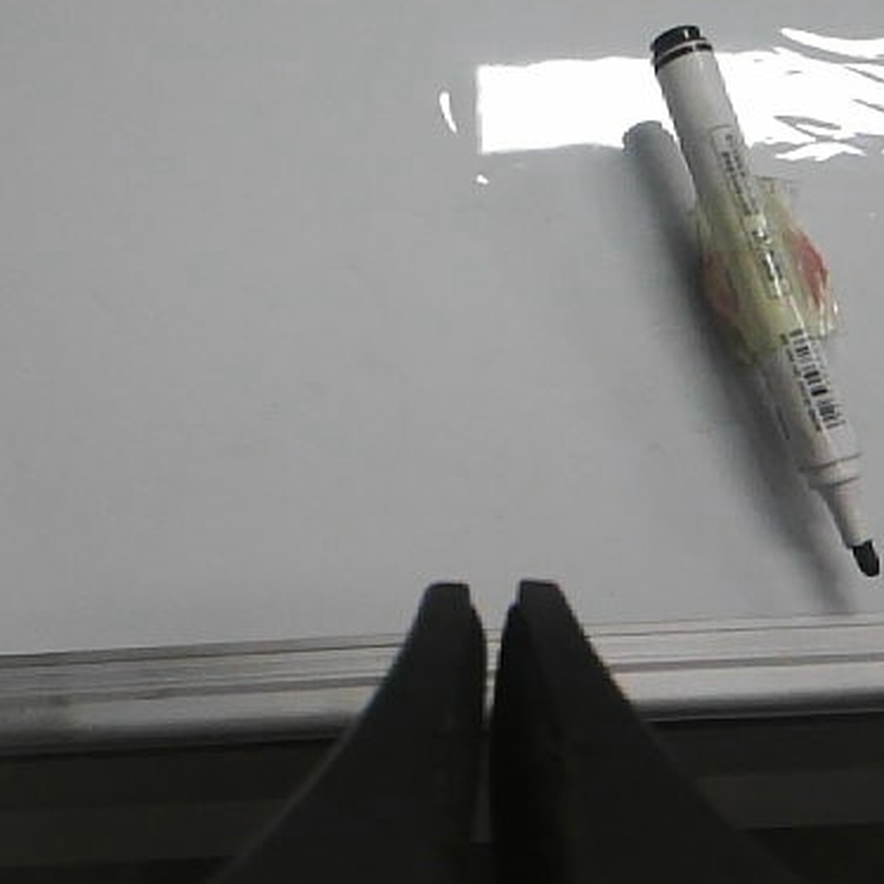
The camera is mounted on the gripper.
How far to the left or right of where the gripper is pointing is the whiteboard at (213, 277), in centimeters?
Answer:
Best guess: 6.7 centimeters left.
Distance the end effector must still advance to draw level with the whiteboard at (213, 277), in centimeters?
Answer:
Looks like 18.5 centimeters.
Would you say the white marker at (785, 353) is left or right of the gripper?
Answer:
That's right.
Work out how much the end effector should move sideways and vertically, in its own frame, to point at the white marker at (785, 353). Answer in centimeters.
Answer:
Move 7.2 centimeters right and 2.8 centimeters down.
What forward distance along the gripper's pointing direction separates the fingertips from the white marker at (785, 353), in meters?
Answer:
0.157 meters ahead.
